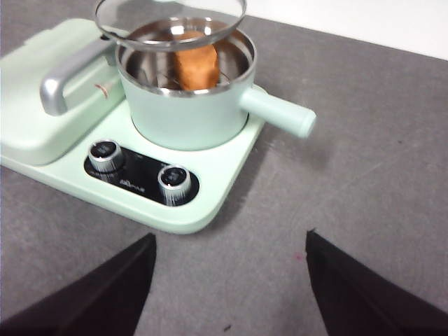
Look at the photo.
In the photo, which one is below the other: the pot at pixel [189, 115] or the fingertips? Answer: the fingertips
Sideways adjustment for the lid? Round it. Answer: 7 centimetres to the left
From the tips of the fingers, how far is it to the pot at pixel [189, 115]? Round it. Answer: 23 centimetres
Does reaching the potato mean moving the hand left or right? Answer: left
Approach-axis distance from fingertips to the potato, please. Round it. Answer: 26 centimetres
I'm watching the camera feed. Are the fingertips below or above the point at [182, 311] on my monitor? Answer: above
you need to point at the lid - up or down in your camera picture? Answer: up
